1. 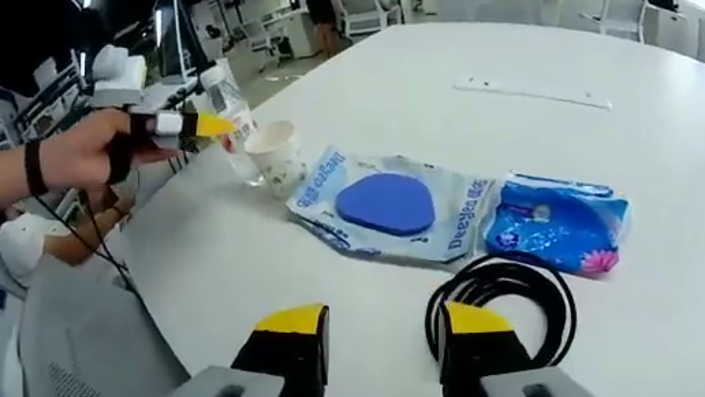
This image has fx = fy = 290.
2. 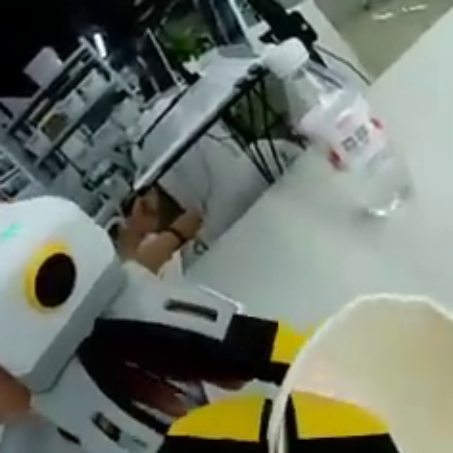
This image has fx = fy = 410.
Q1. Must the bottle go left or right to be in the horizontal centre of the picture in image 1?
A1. right

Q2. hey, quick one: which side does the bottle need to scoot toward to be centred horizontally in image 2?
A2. left

